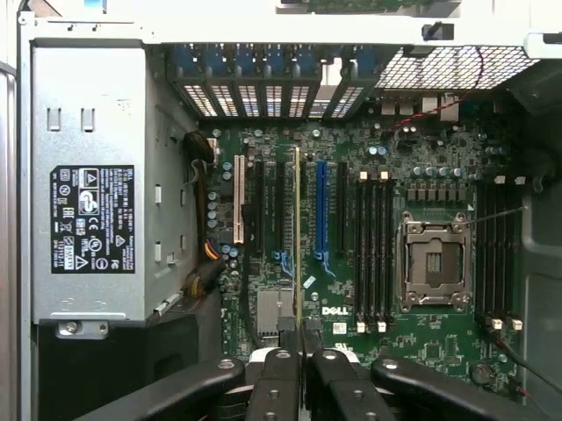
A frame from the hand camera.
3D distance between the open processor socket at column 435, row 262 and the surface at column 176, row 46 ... 30.4 centimeters
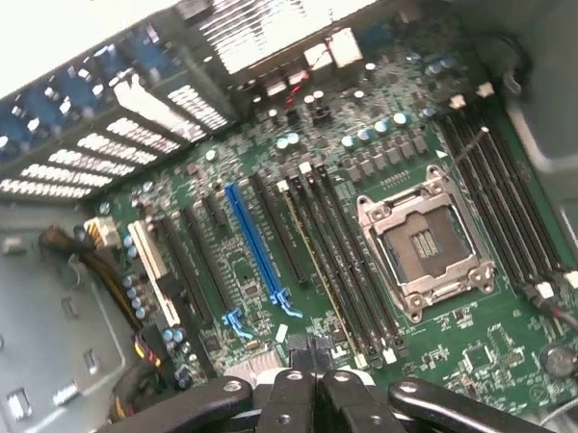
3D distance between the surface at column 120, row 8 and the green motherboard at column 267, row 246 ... 18.8 centimeters
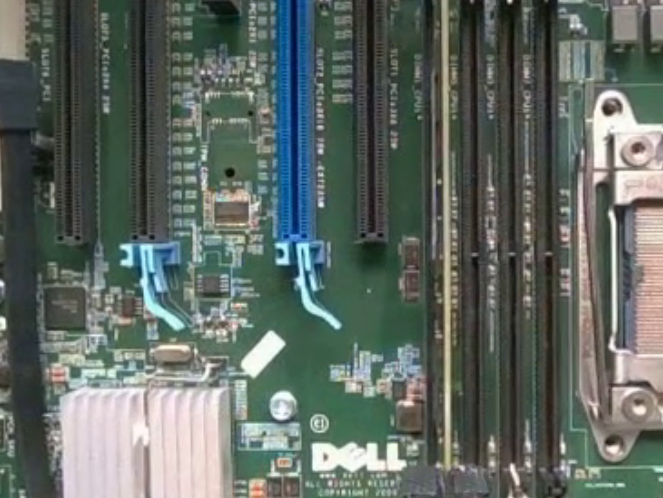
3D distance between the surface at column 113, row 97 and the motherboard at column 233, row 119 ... 3.4 centimeters
